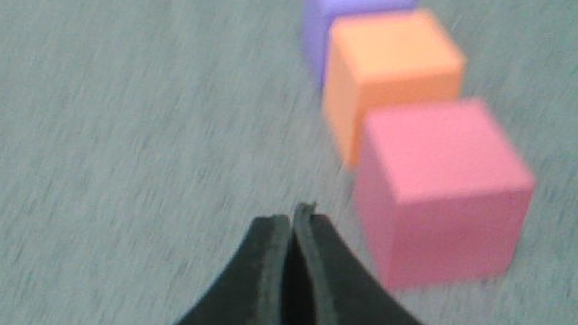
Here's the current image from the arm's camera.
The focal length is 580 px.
| width of the pink block | 8.7 centimeters. |
| the orange cube compared to the pink block, nearer | The pink block. |
| range the orange cube at 389,59 to the pink block at 444,186 | 9.5 centimeters. |
